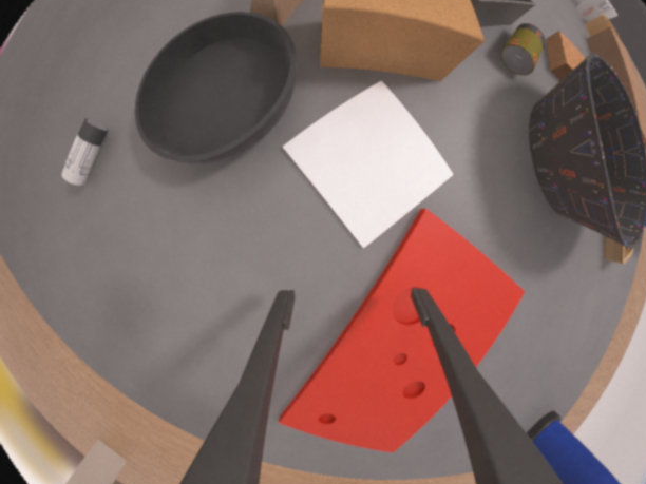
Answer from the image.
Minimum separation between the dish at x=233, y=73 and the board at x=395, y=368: 10 centimetres
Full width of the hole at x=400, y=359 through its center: 1 centimetre
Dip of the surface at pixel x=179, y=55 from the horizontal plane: 78 deg
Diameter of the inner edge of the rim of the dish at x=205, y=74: 10 centimetres
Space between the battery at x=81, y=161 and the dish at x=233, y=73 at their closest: 5 centimetres
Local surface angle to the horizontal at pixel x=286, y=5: 90 deg
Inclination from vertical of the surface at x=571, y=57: 89 deg
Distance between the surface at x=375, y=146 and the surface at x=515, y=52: 16 centimetres
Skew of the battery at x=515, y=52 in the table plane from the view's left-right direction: 53 deg
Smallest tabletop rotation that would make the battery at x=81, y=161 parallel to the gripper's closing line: 54 deg
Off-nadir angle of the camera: 8 deg
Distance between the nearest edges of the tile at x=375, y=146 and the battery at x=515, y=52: 13 centimetres
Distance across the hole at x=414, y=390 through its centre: 2 centimetres
